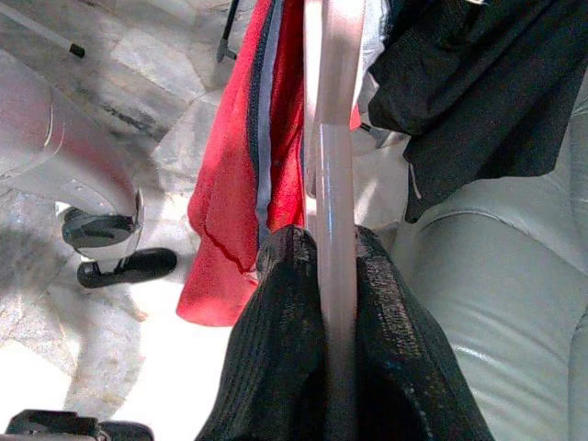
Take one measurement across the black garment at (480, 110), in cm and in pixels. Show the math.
True size ≈ 24.6 cm
Edges: (369, 110), (571, 110)
Apparent size = 571 − 369 = 202 px
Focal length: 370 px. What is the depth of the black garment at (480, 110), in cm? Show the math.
Depth = focal length × true size ÷ apparent size = 370 × 24.6 ÷ 202 = 45.1 cm
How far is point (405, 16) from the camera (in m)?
0.44
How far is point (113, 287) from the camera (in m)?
0.71
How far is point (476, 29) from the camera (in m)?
0.39
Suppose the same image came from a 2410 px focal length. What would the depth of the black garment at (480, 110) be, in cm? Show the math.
Depth = focal length × true size ÷ apparent size = 2410 × 24.6 ÷ 202 = 293.5 cm
